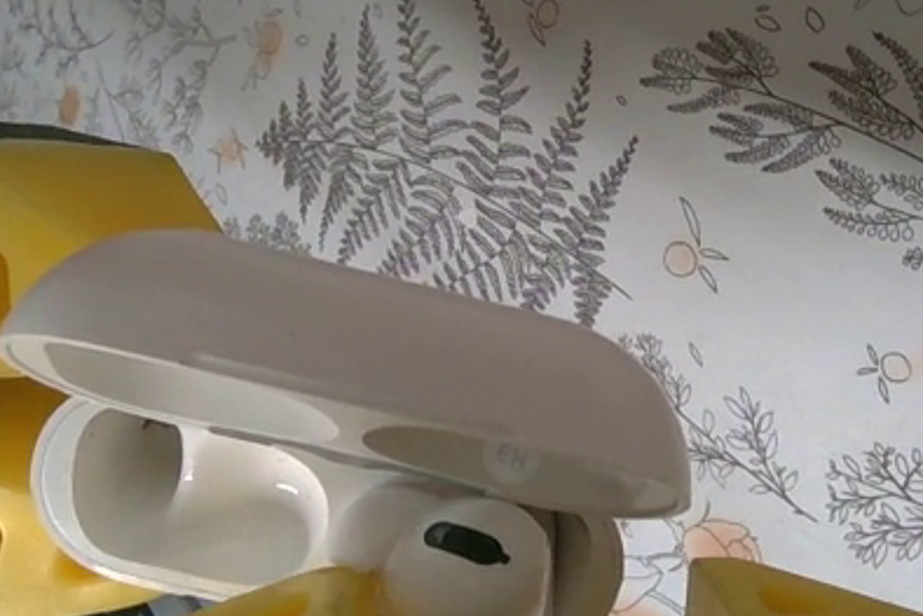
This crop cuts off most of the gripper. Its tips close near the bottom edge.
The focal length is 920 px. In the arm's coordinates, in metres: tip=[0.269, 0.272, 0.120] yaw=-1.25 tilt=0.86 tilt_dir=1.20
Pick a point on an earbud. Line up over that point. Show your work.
Earbud: at (474, 584)
Spot straight below the gripper: (531, 603)
Offset right in the image ≈ 0.004 m
Offset up in the image ≈ 0.005 m
Image right, in the arm's axes = (cos(yaw), sin(yaw)) = (cos(-1.25), sin(-1.25)) = (0.315, -0.949)
Image up, in the arm's axes = (-sin(yaw), cos(yaw)) = (0.949, 0.315)
Move = offset right × image right + offset up × image up = 0.004 × (0.315, -0.949) + 0.005 × (0.949, 0.315) = (0.006, -0.002) m
New position = tip + move = (0.269, 0.272) + (0.006, -0.002) = (0.275, 0.270) m
Distance to move = √(0.006² + (-0.002)²) = 0.006 m
Lined up already (within 0.02 m)? 0.006 < 0.02, so yes
